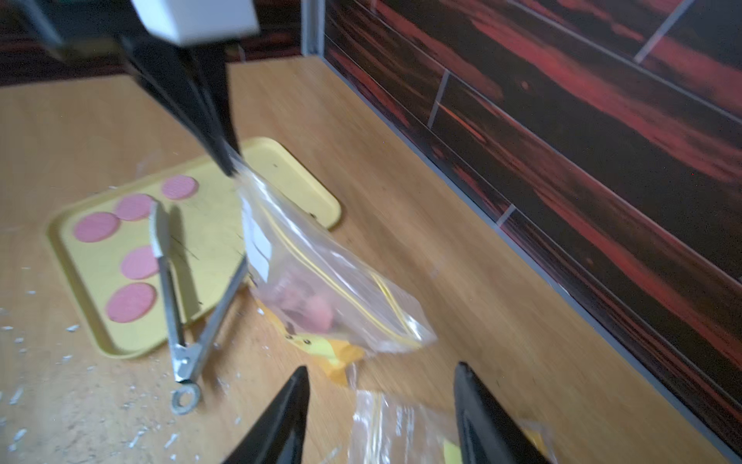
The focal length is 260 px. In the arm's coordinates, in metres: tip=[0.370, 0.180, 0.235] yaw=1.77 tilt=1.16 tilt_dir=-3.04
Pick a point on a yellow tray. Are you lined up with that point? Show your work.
Yellow tray: pixel (207, 250)
Going straight down, the gripper lands at: (329, 428)
Error right in the picture ≈ -0.182 m
Error up in the picture ≈ 0.174 m
Picture right, in the arm's axes = (cos(yaw), sin(yaw)) = (cos(1.77), sin(1.77)) = (-0.198, 0.980)
Picture up, in the arm's axes = (-sin(yaw), cos(yaw)) = (-0.980, -0.198)
Move = error right × picture right + error up × picture up = -0.182 × (-0.198, 0.980) + 0.174 × (-0.980, -0.198) = (-0.134, -0.213) m
Goal = tip + move = (0.370, 0.180) + (-0.134, -0.213) = (0.236, -0.033) m
Length of the move = √((-0.134)² + (-0.213)²) = 0.252 m
Lined up (within 0.02 m)? 0.252 ≥ 0.02, so no
